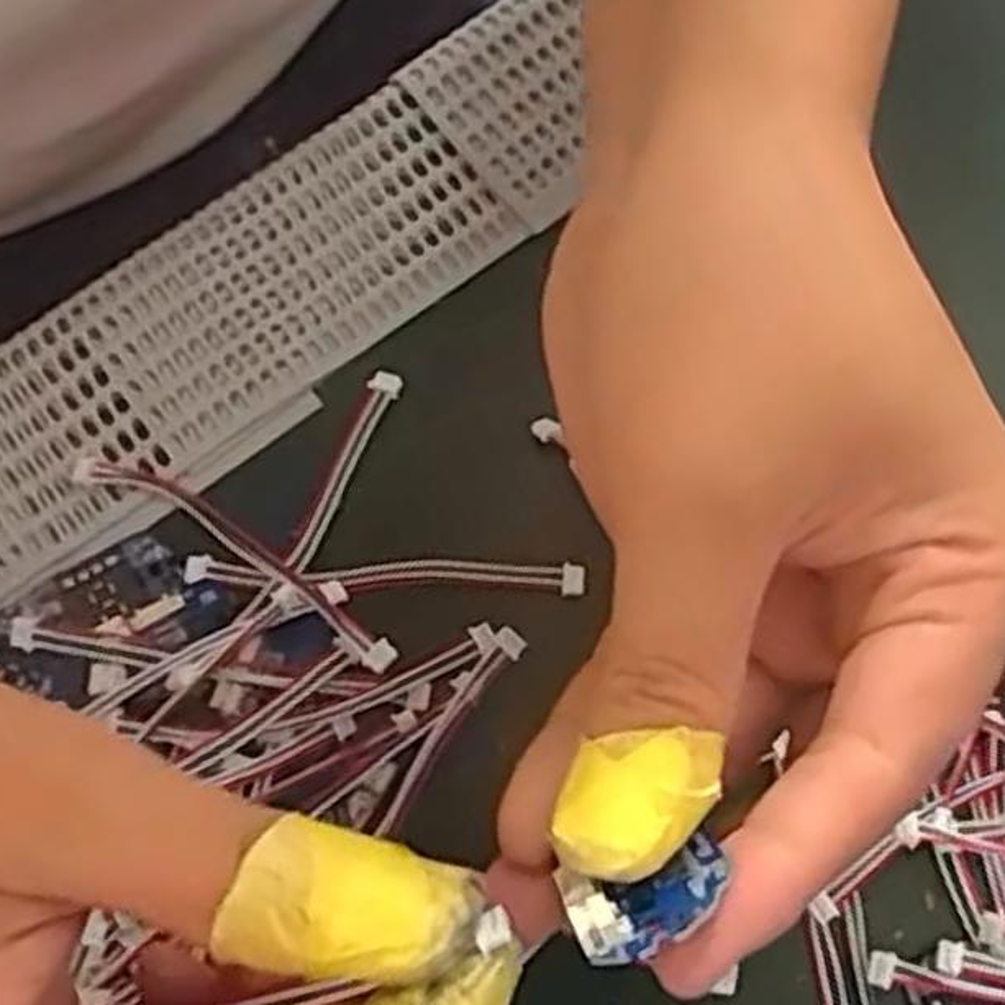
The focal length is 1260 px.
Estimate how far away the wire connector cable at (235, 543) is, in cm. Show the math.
Endpoints: (85, 458), (396, 654)
Physical size ≈ 7.7 cm
Size in the image = sqrt((396 - 85)^2 + (654 - 458)^2) = 368 px
Distance from the camera = focal length * physical size / size in the image = 1260 * 7.7 / 368 = 26.4 cm
